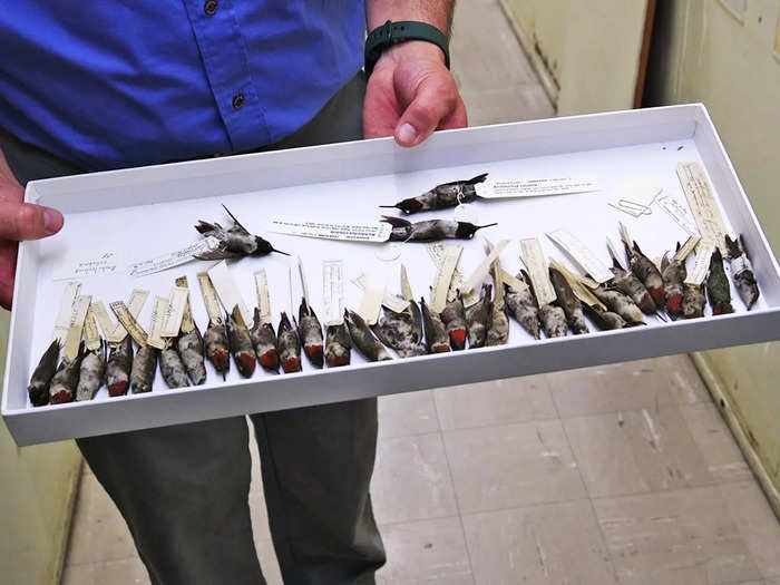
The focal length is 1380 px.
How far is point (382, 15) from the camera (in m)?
1.066
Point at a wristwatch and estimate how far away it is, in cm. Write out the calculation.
Position in the image: (399, 36)
Opposite edges: (366, 45), (444, 33)
Span in pixels = √((444 - 366)² + (45 - 33)²) = 79 px
Actual span ≈ 6.0 cm
Depth = focal length · actual span / span in pixels = 1380 · 6.0 / 79 = 104.8 cm
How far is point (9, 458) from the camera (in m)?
1.209
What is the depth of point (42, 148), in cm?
95.8
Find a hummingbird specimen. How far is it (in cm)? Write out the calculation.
Position in the image: (430, 230)
Opposite edges: (382, 220), (496, 224)
Span in pixels = √((496 - 382)² + (224 - 220)²) = 114 px
Actual span ≈ 8.0 cm
Depth = focal length · actual span / span in pixels = 1380 · 8.0 / 114 = 96.8 cm
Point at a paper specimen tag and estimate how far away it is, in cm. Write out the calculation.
Position in the image: (534, 187)
Opposite edges: (476, 191), (597, 185)
Span in pixels = √((597 - 476)² + (191 - 185)²) = 121 px
Actual span ≈ 8.7 cm
Depth = focal length · actual span / span in pixels = 1380 · 8.7 / 121 = 99.2 cm
